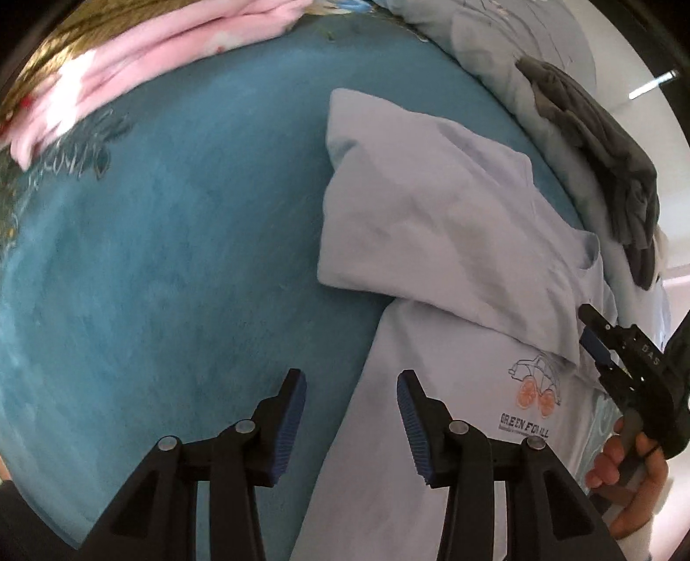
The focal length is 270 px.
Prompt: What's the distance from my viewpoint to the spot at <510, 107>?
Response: 26.6 centimeters

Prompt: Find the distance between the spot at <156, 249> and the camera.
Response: 11.5 centimeters

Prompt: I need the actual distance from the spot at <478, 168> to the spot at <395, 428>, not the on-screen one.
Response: 19.9 centimeters

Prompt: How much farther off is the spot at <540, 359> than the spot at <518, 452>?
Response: 11.2 centimeters

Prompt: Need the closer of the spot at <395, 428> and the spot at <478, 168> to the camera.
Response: The spot at <395, 428>

